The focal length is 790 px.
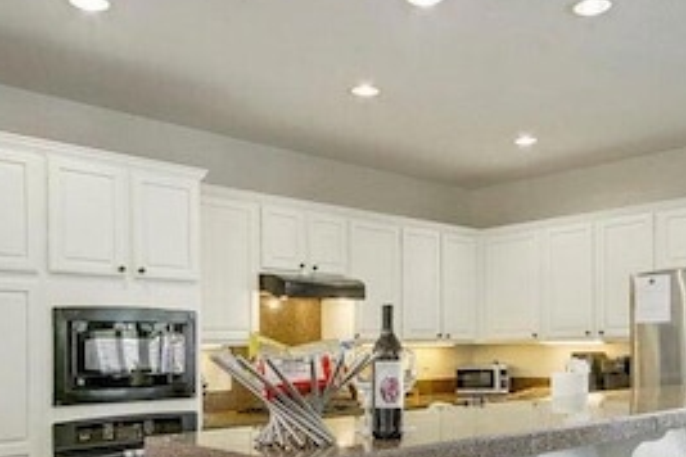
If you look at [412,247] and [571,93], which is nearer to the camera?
[571,93]

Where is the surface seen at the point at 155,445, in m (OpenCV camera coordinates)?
(-0.42, 0.49, 1.72)

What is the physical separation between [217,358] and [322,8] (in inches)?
81.8

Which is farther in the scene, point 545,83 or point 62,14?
point 545,83

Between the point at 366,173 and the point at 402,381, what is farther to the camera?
the point at 366,173

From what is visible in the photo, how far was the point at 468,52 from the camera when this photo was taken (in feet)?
12.7

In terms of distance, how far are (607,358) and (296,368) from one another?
14.7ft

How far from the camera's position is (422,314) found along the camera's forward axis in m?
5.83

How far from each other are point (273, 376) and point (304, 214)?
141 inches

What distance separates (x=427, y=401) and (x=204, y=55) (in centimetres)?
330

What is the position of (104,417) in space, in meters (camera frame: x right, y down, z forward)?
(-1.14, 0.91, 3.74)

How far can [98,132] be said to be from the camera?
4737mm

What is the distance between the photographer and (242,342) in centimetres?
476

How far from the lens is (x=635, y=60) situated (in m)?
3.93

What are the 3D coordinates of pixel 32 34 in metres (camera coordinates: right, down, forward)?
(-1.36, -0.82, 3.70)

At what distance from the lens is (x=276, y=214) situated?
505 cm

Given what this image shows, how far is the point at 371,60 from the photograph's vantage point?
13.0 ft

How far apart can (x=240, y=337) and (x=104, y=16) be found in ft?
6.55

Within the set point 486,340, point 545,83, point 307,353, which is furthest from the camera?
point 486,340

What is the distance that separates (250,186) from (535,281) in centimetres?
224

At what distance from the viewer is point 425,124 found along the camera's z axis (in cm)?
504

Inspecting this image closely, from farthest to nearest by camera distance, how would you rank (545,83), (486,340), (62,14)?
1. (486,340)
2. (545,83)
3. (62,14)

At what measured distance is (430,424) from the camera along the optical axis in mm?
2030
